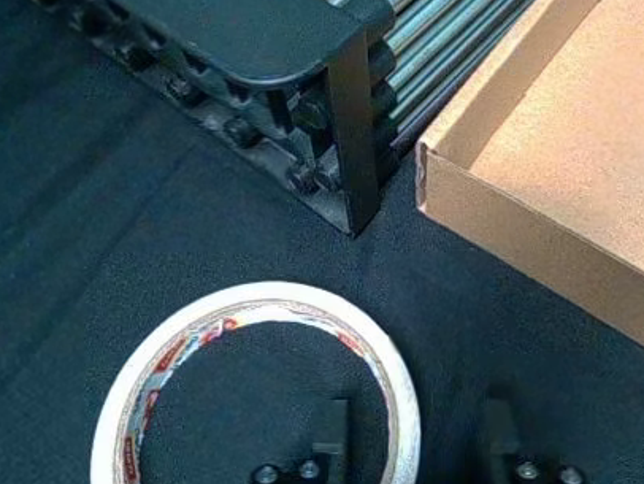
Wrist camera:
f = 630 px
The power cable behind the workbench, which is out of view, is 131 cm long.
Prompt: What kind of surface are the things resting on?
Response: A dark, cloth-like surface

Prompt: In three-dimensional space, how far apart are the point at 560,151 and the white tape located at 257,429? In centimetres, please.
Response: 14.3 centimetres

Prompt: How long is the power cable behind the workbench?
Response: The power cable is 131 cm long.

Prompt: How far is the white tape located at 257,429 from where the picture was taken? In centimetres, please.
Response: 19.0 centimetres

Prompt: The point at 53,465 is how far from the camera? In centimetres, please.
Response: 19.3 centimetres

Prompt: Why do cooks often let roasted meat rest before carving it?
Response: Resting helps the meat keep more of its juices when it is cut.

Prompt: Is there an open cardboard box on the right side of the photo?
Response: Yes, part of an open cardboard box is on the right.

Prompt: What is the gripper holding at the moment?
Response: Nothing, its jaws are open

